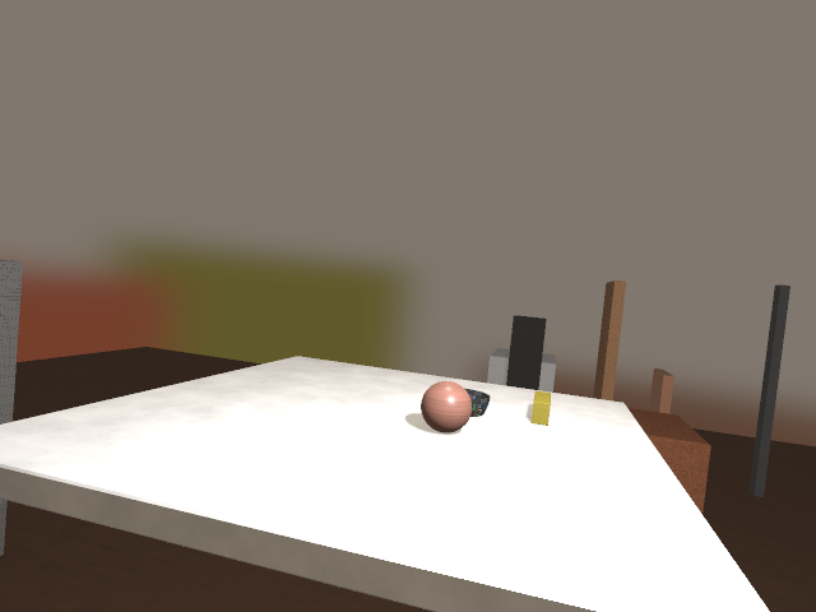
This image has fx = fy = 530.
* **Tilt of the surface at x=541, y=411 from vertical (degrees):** 0
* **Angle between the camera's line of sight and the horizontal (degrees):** 2
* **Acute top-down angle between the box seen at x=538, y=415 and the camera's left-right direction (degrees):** 75
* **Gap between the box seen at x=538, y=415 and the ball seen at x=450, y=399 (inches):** 5.2
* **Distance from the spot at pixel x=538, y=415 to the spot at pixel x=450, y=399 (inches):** 7.5
